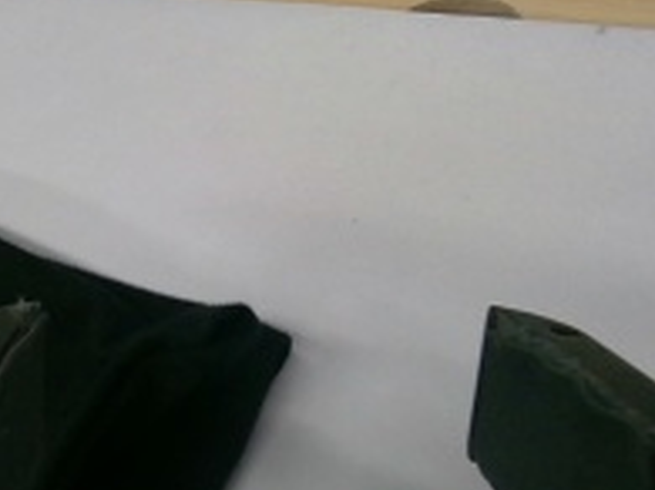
Please tell me the depth of the point at column 193, row 471 as seen from the camera. In centimetres, please.
About 16.2 centimetres
Taking depth into account, what's the distance between the point at column 125, row 92 and the point at column 505, row 347 in centimetres?
About 19.7 centimetres
Who's farther from the camera here, the point at column 125, row 92 or the point at column 559, row 390?
The point at column 125, row 92
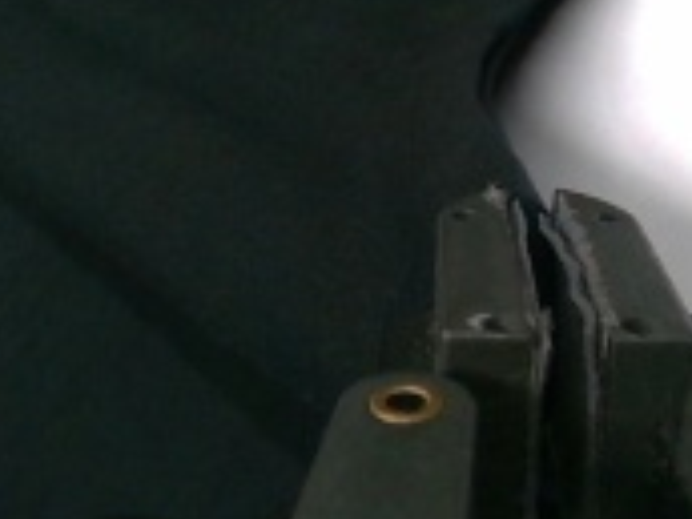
Please tell me the depth of the point at column 170, row 227 as seen from the camera. In centimetres, please.
About 24.6 centimetres
Taking depth into account, what's the distance between the point at column 170, row 227 and the point at column 681, row 360 in centimetres?
About 18.9 centimetres
Who's farther from the camera here, the point at column 58, row 162 or the point at column 637, row 166?
The point at column 58, row 162
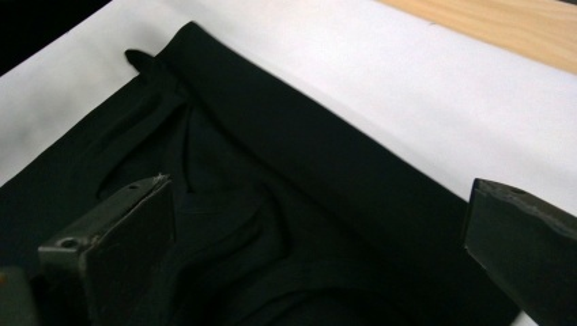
Please tell me the depth of the point at column 528, row 102 as seen from the camera. In centimetres, please.
About 20.5 centimetres
Taking depth into account, what's the distance between the point at column 384, row 166 and the point at column 202, row 231 in centimetres?
About 13.8 centimetres
Who's farther from the camera here, the point at column 404, row 184 or the point at column 23, row 262?
The point at column 23, row 262
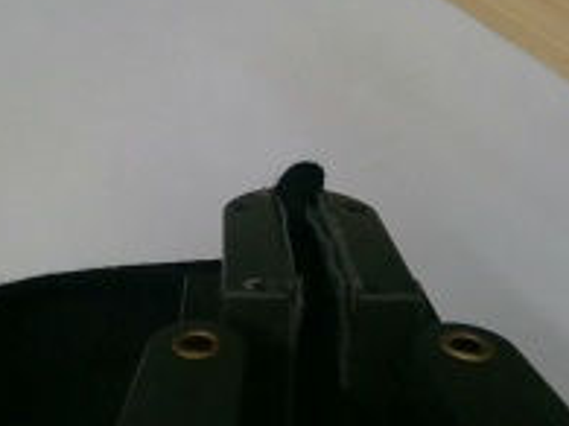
Please tell me the depth of the point at column 526, row 205 as seen from the camera. In centimetres, please.
About 23.5 centimetres
Taking depth into account, what's the distance between the point at column 214, row 208 and the point at column 544, row 86 in centimetres?
About 14.0 centimetres
Who's farther from the camera here, the point at column 480, row 380 or the point at column 544, row 86?
The point at column 544, row 86
